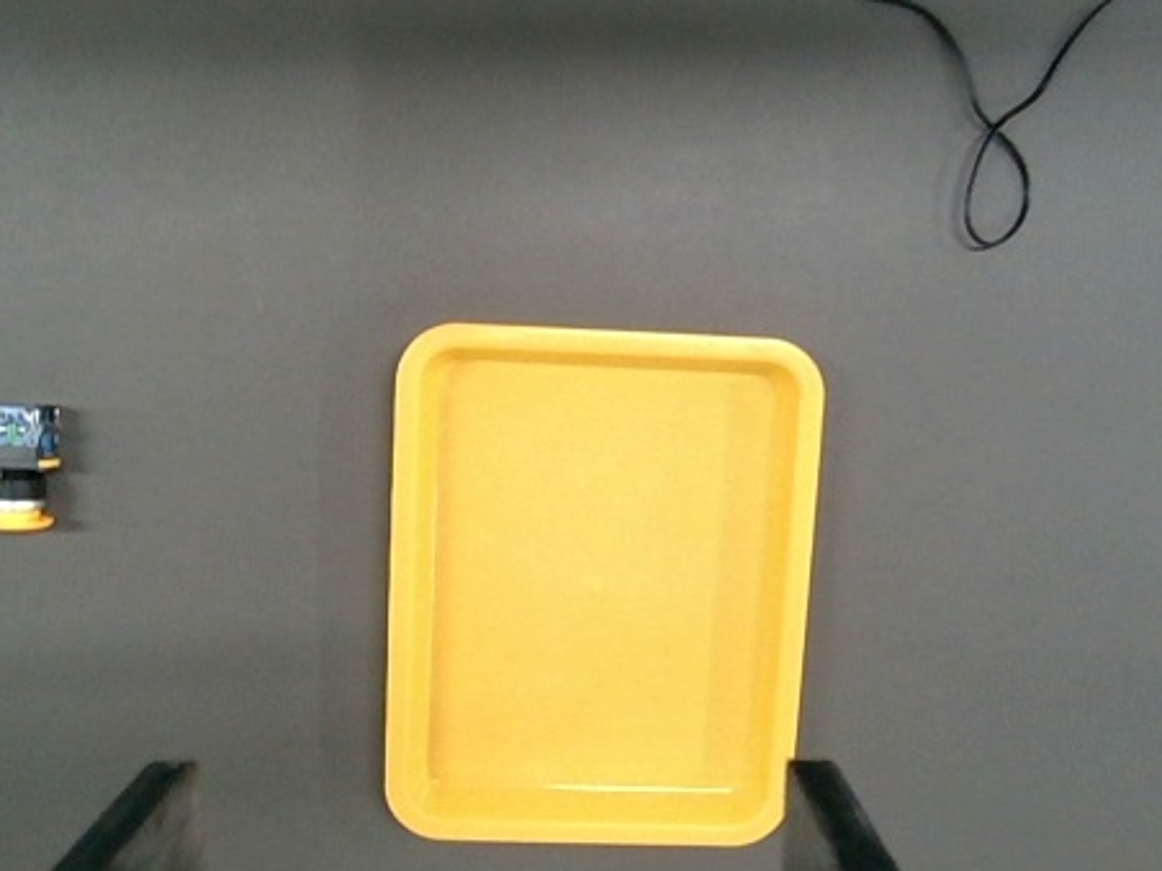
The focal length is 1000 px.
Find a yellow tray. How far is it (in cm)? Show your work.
Location: (610, 486)
Edges: (591, 841), (611, 333)
Span in the image = √((611 − 591)² + (841 − 333)²) = 508 px
Physical span ≈ 33.6 cm
Distance from the camera = focal length × physical span / span in the image = 1000 × 33.6 / 508 = 66.1 cm
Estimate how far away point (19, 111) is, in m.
0.61
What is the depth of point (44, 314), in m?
0.63
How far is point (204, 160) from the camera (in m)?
0.62
